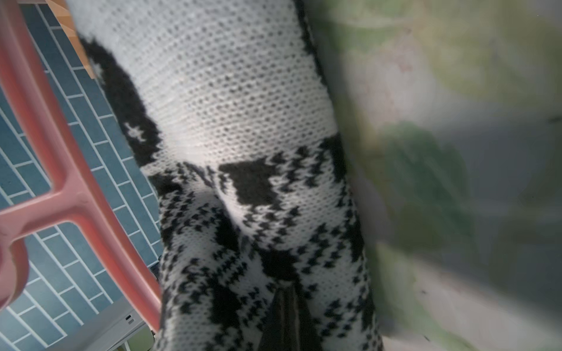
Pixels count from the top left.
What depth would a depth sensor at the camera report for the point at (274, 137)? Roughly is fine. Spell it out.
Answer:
Three inches
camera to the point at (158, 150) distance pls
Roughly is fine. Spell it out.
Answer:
Four inches
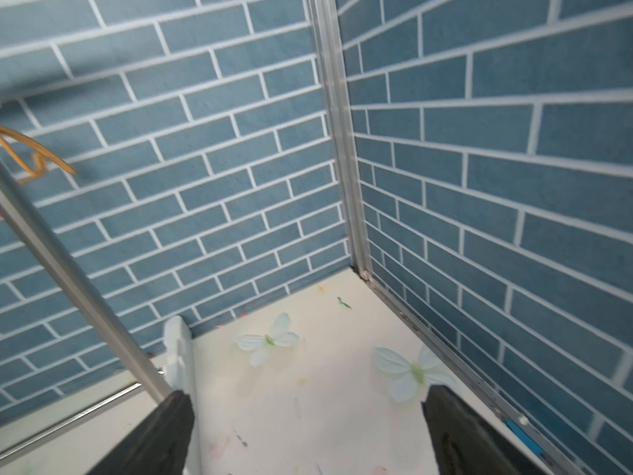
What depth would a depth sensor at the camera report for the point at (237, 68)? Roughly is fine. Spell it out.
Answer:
Sixteen inches
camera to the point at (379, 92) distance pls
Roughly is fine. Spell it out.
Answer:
Fifteen inches
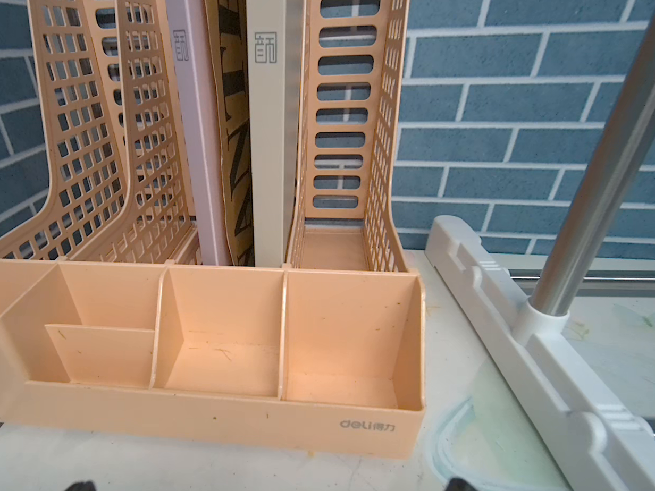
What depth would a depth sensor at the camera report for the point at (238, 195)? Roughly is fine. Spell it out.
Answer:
Nine inches
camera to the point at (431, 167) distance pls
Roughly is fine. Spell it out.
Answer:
Seventeen inches
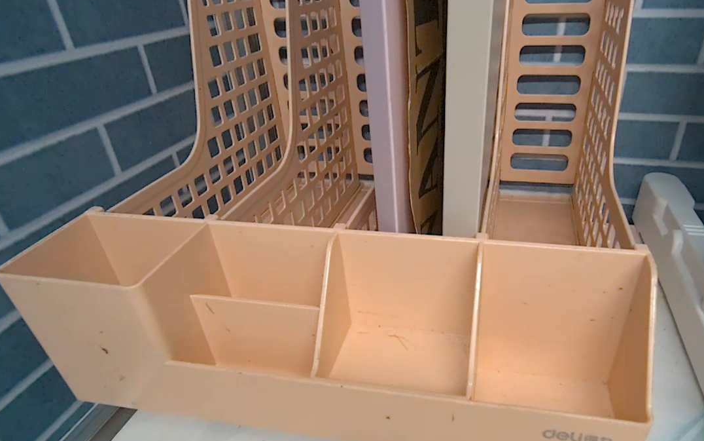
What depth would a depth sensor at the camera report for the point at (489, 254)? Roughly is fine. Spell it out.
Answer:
Nine inches
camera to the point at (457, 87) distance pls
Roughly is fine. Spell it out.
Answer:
Eight inches
